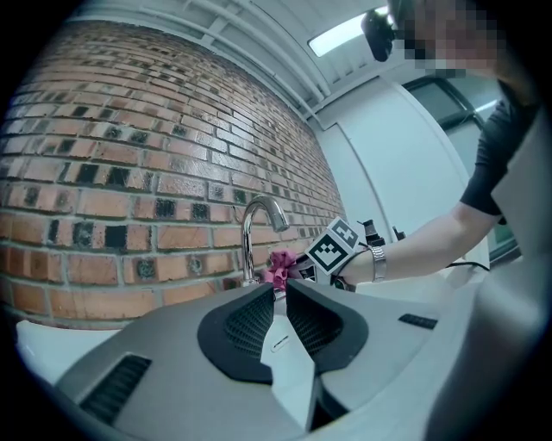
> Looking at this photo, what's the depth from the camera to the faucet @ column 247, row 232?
26.6 cm
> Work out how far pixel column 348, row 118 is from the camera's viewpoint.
136.5 cm
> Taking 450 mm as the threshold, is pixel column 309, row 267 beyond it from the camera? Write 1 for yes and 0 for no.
0
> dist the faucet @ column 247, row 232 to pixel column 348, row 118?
205.7 cm
